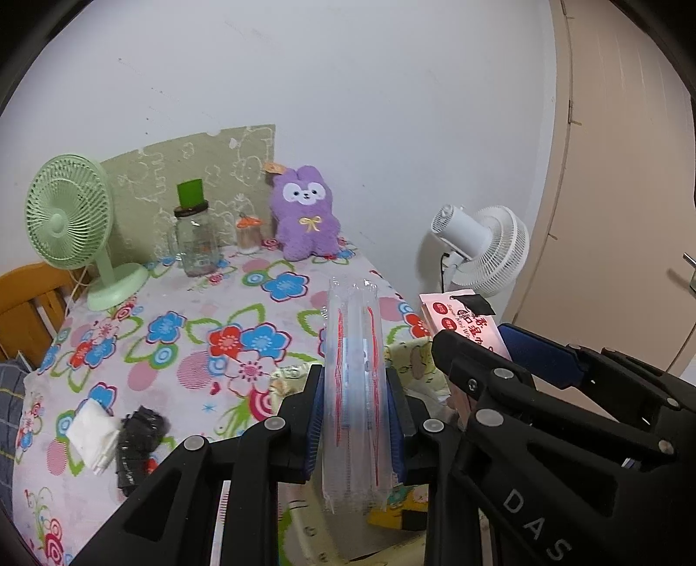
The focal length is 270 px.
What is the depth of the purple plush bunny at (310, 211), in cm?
56.9
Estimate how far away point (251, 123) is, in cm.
46.7
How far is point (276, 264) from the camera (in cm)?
52.3
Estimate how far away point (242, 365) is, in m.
0.31
